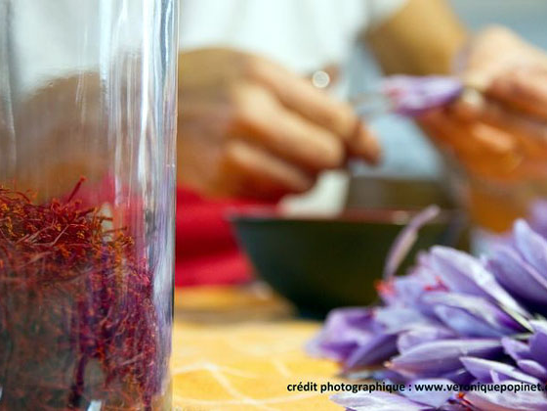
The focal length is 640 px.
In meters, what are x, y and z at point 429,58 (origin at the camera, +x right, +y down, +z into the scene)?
(0.26, -0.25, 1.08)

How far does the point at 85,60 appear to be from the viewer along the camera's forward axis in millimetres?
202

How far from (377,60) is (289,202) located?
0.32m

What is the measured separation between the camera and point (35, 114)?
21cm

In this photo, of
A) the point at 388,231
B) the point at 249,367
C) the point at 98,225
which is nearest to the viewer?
the point at 98,225

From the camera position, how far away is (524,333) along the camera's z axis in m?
0.24

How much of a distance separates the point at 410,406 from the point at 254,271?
0.34 m

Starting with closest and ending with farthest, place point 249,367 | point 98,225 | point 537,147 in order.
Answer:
point 98,225
point 249,367
point 537,147

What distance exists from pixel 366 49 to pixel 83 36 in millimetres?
1063

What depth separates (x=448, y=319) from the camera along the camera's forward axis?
256 mm

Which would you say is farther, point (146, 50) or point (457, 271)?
point (457, 271)

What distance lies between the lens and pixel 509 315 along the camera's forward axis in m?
0.24

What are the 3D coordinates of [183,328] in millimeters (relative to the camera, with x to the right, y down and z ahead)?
(-61, 82, 429)

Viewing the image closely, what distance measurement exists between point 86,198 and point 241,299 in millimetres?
393

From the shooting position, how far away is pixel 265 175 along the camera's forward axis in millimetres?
507

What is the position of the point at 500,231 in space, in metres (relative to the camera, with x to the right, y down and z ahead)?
(0.37, 0.04, 1.05)

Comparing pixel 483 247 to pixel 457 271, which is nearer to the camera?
pixel 457 271

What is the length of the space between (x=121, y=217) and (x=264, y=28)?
85 cm

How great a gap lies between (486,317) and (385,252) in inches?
8.1

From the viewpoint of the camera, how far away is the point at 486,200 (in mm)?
1055

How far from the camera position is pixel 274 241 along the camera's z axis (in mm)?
469

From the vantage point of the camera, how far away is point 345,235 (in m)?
0.45

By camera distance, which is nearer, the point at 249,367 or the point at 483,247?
the point at 249,367
